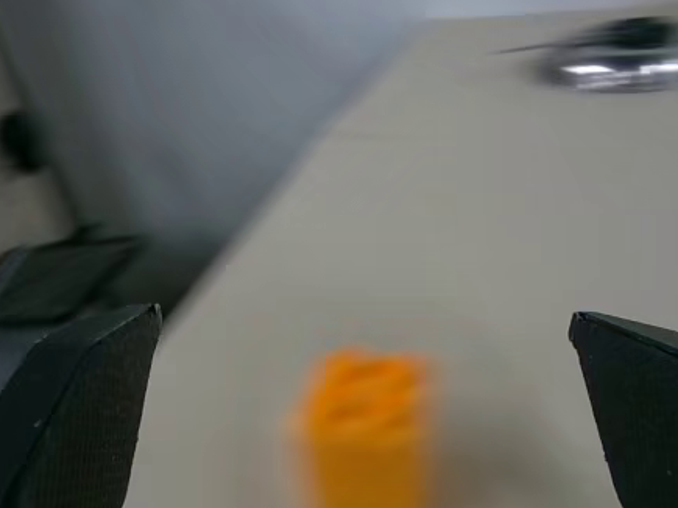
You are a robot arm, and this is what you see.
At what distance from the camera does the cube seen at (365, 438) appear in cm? 15.5 centimeters.
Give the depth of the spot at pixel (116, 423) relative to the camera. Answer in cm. I'd estimate 7.9 centimeters.
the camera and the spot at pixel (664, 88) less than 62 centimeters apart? Yes
